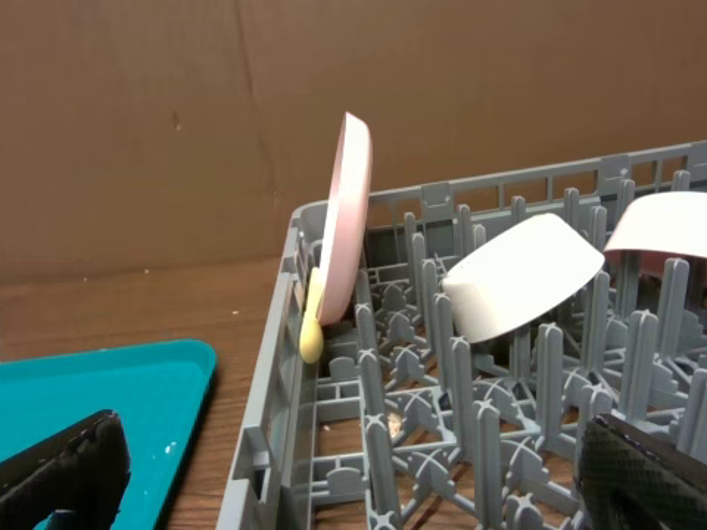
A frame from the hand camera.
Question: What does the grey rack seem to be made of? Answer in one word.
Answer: Plastic

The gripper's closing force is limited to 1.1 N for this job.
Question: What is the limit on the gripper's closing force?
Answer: The gripper's closing force is limited to 1.1 N.

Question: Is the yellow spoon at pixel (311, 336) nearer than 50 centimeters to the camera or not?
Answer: Yep

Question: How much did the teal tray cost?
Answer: I can't tell the teal tray's price from the photo.

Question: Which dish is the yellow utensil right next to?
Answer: The yellow utensil is right next to the pink dish.

